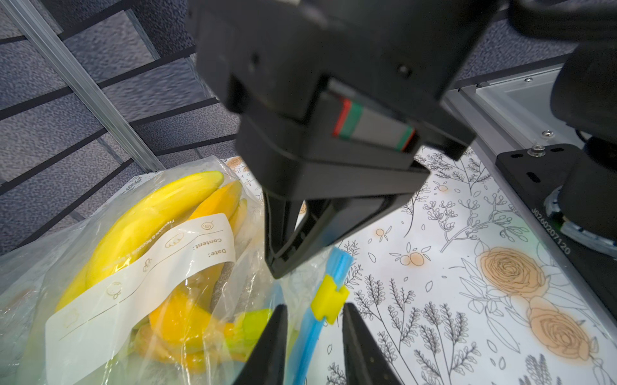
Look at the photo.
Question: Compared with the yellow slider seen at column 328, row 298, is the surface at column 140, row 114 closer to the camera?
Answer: No.

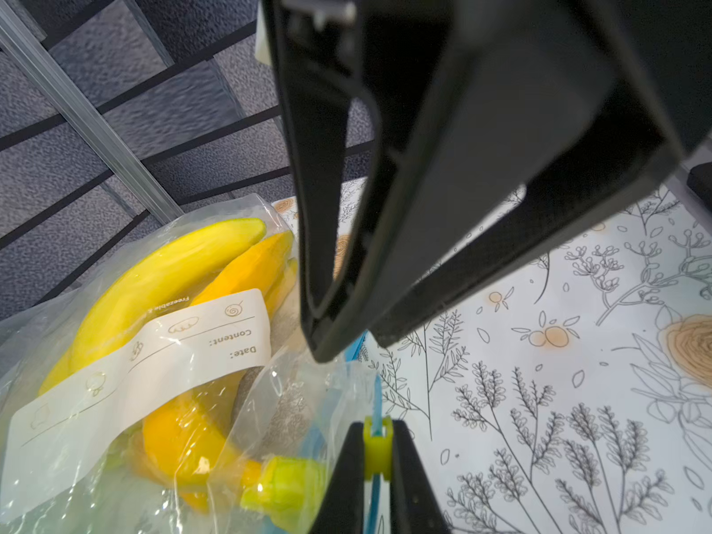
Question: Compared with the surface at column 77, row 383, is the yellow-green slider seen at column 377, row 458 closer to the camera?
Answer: Yes.

